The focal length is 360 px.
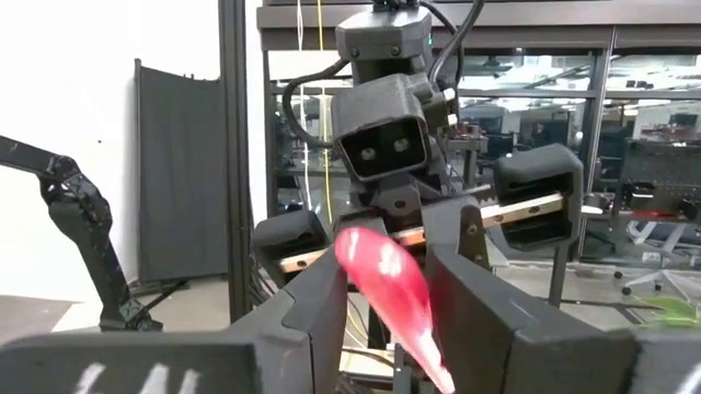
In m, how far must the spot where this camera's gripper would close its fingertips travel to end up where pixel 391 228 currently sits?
0.106

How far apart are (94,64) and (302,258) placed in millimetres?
3320

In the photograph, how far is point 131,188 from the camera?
9.513 feet

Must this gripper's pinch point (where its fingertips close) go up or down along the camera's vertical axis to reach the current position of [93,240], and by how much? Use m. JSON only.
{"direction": "down", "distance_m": 0.062}

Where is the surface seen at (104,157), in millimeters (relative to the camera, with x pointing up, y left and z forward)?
(312, 1984, 2762)

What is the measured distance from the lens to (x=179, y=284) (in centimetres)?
316.3

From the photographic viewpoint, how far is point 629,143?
1.880m

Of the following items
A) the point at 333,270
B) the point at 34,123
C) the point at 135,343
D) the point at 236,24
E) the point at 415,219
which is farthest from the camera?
the point at 34,123

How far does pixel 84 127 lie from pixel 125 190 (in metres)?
0.550

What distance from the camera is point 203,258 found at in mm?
3122

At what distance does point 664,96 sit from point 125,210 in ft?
16.279

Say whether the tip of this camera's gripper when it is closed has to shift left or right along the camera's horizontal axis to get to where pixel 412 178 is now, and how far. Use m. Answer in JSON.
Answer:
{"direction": "right", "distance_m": 0.022}

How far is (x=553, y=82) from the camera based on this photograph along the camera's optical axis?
352.8cm

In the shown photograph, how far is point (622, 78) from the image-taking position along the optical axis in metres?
3.376

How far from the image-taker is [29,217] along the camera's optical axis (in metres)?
2.759

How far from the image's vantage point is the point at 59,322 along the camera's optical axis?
253.1cm

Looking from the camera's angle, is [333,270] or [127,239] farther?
[127,239]

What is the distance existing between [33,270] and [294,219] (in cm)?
372.6

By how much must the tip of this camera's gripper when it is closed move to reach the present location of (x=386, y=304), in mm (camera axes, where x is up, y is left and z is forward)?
(-13, 2, -4)

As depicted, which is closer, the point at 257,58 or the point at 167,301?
the point at 167,301

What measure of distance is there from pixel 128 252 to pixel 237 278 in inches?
111.00

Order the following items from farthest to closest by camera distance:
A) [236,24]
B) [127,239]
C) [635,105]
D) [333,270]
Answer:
[635,105], [127,239], [236,24], [333,270]

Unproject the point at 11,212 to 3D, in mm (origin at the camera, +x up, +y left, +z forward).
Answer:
(-127, 2711, 2758)

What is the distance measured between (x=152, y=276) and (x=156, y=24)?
6.930 feet

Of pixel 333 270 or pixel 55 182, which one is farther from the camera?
pixel 55 182

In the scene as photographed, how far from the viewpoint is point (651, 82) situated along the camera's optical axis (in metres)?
3.354

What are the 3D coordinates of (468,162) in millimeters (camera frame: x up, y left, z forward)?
(132, -426, 1365)
